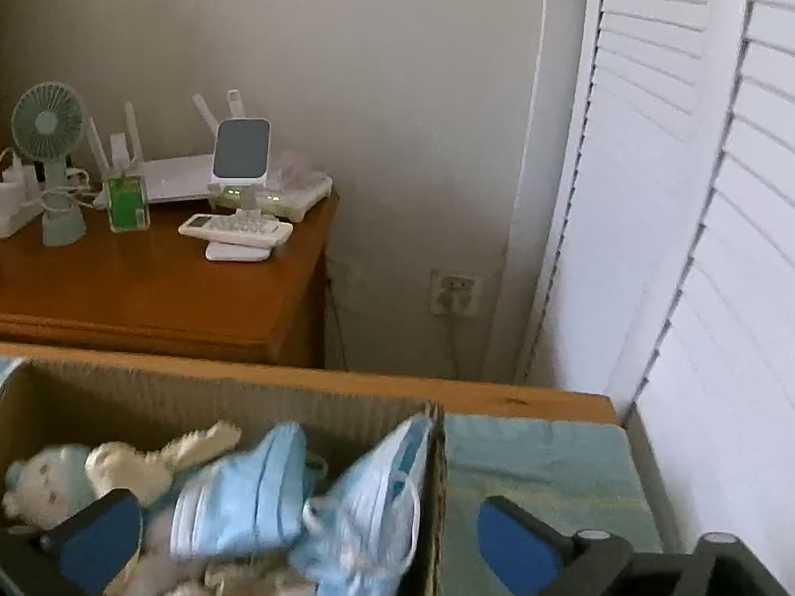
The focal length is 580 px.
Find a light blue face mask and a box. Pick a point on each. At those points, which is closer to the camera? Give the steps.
Light blue face mask: at (359, 546), depth ≈ 21.2 cm
Box: at (49, 403), depth ≈ 30.7 cm
Compare the depths: 21.2 < 30.7
Closer to the camera: light blue face mask
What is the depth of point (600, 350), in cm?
57.0
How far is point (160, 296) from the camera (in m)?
0.587
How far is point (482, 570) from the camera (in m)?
0.271
